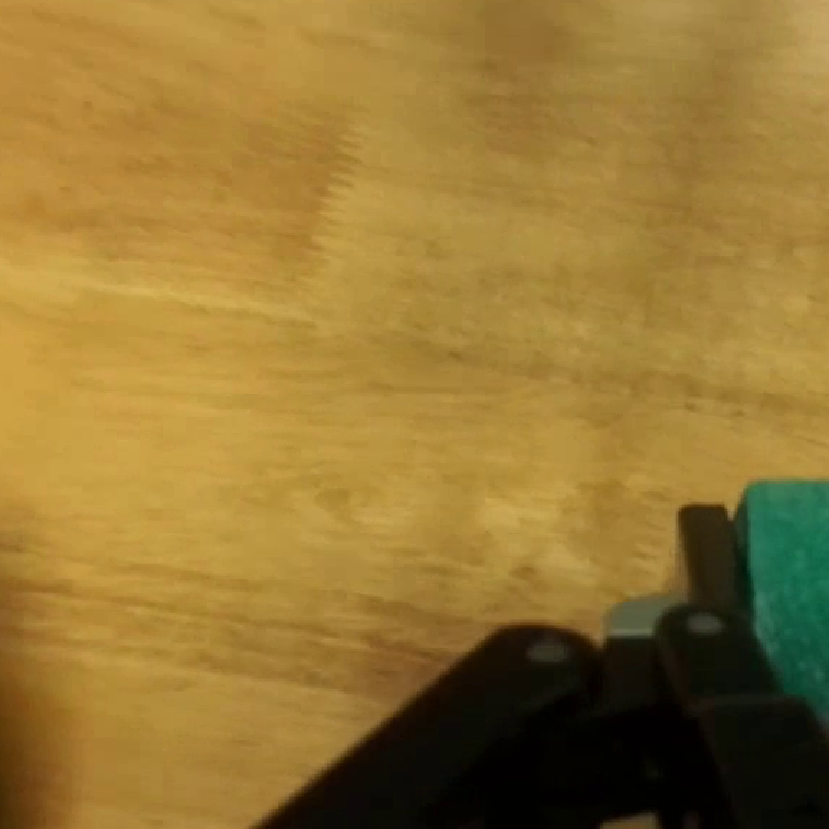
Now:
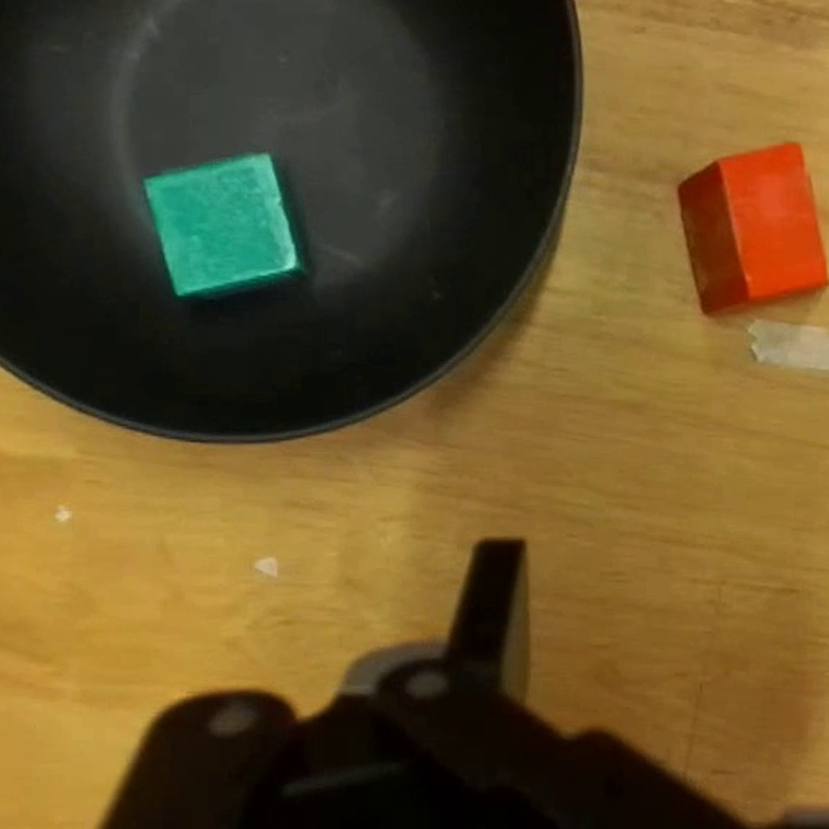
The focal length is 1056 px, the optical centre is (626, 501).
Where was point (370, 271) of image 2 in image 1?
out of view
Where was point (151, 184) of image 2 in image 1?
out of view
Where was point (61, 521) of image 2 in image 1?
out of view
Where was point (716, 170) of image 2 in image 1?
out of view
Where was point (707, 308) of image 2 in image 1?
out of view
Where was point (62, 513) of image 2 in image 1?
out of view
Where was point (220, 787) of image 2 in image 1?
on the gripper
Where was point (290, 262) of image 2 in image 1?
out of view
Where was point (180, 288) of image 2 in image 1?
out of view
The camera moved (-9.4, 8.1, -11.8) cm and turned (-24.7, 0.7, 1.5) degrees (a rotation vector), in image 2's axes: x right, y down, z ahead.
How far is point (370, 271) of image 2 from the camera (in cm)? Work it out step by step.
In image 1: out of view, so can't triangulate
Depth by eye ≈ 32.8 cm
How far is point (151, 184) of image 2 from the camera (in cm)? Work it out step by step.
In image 1: out of view, so can't triangulate
Depth by eye ≈ 29.7 cm
